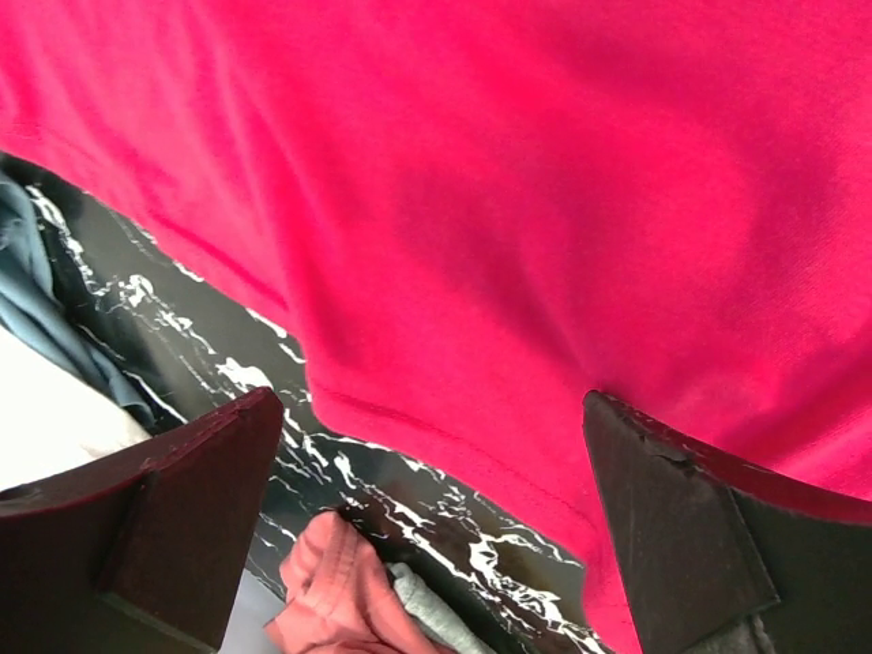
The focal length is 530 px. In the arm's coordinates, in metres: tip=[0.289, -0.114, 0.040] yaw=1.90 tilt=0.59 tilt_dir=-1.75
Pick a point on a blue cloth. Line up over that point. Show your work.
Blue cloth: at (32, 314)
Where the gripper would land: (473, 354)
Gap right in the picture ≈ -0.293 m
Gap up in the picture ≈ -0.076 m, after correcting for the viewing angle (in raw pixels, the point is above the landing spot)
Picture right, in the arm's axes = (cos(yaw), sin(yaw)) = (cos(1.90), sin(1.90)) = (-0.323, 0.946)
Picture up, in the arm's axes = (-sin(yaw), cos(yaw)) = (-0.946, -0.323)
Move = gap right · picture right + gap up · picture up = -0.293 · (-0.323, 0.946) + (-0.076) · (-0.946, -0.323) = (0.167, -0.253) m
New position = tip + move = (0.289, -0.114) + (0.167, -0.253) = (0.456, -0.367) m
Distance to move = √(0.167² + (-0.253)²) = 0.303 m
Lined up before moving (within 0.02 m)? 0.303 ≥ 0.02, so no
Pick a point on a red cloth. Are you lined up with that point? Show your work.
Red cloth: at (500, 210)
Where the gripper would land: (473, 354)
Gap right in the picture ≈ 0.005 m
Gap up in the picture ≈ 0.048 m
Picture right, in the arm's axes = (cos(yaw), sin(yaw)) = (cos(1.90), sin(1.90)) = (-0.323, 0.946)
Picture up, in the arm's axes = (-sin(yaw), cos(yaw)) = (-0.946, -0.323)
Move = gap right · picture right + gap up · picture up = 0.005 · (-0.323, 0.946) + 0.048 · (-0.946, -0.323) = (-0.047, -0.011) m
New position = tip + move = (0.289, -0.114) + (-0.047, -0.011) = (0.242, -0.125) m
Distance to move = √((-0.047)² + (-0.011)²) = 0.048 m
Lined up (within 0.02 m)? 0.048 ≥ 0.02, so no
